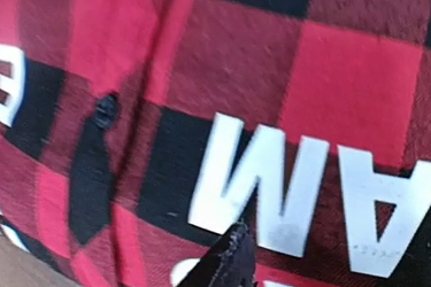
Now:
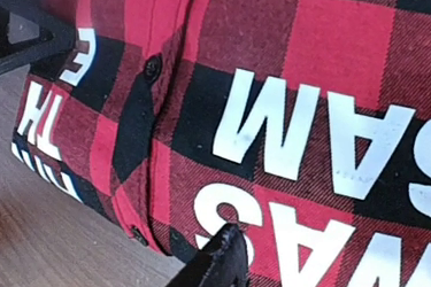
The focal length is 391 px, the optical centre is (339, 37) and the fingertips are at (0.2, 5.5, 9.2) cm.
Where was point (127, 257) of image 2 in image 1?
out of view
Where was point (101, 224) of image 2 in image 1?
[49, 276]
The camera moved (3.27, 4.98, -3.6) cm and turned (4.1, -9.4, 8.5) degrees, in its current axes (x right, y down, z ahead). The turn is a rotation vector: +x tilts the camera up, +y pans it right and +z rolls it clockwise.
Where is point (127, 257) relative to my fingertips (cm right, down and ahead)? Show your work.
In image 1: out of view, so can't triangulate
Depth by eye ≈ 18.9 cm
Right of the camera ≈ -13.1 cm
Down from the camera ≈ 13.5 cm
From the fingertips = (right, down, depth) − fingertips = (-13.1, 13.5, 18.9) − (0.2, 5.5, 9.2) = (-13.3, 8.0, 9.7) cm
Would closing now pinch that exact spot? no
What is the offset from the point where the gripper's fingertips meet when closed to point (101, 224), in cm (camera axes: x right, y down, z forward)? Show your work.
In image 1: (49, 276)
Lens distortion: too large to triangulate
Depth by eye ≈ 19.9 cm
Right of the camera ≈ -15.3 cm
Down from the camera ≈ 12.0 cm
From the fingertips = (right, down, depth) − fingertips = (-15.3, 12.0, 19.9) − (0.2, 5.5, 9.2) = (-15.5, 6.5, 10.7) cm
Would closing now pinch that exact spot? no
